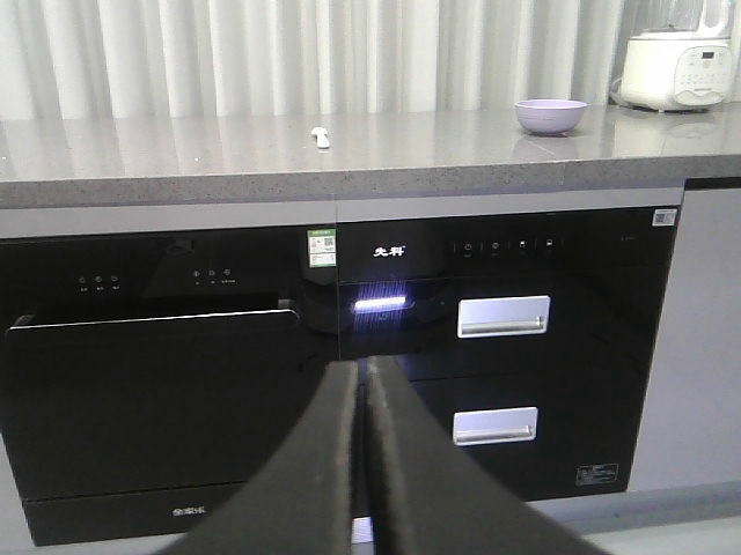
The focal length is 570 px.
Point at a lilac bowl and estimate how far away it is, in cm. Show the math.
Position in the image: (544, 116)
Edge pixels: (518, 117), (580, 117)
Span in pixels = 580 - 518 = 62 px
Physical span ~ 11.3 cm
Distance from the camera = focal length * physical span / span in pixels = 570 * 11.3 / 62 = 103.9 cm
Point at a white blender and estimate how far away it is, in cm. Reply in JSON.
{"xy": [680, 66], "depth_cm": 131.3}
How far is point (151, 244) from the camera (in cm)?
86.6
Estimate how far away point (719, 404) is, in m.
1.154
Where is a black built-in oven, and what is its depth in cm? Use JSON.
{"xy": [518, 320], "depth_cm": 103.6}
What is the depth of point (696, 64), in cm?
131.6
